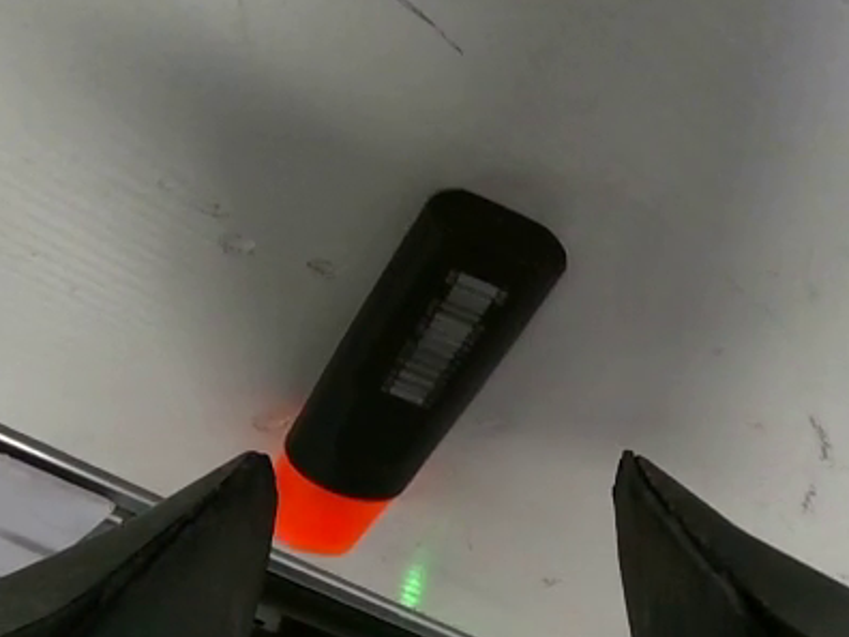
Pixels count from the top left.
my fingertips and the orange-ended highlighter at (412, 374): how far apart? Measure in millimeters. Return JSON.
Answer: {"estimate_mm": 19}
